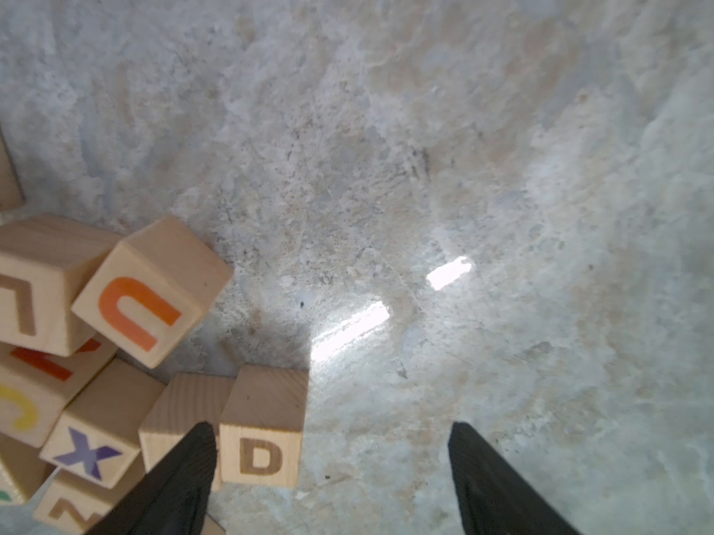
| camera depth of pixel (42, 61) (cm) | 8.5 |
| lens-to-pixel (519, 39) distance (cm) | 9.2 |
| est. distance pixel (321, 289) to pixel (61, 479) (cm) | 12.5 |
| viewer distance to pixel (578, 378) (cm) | 14.3 |
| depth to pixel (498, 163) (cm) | 10.6 |
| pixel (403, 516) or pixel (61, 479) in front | pixel (61, 479) |
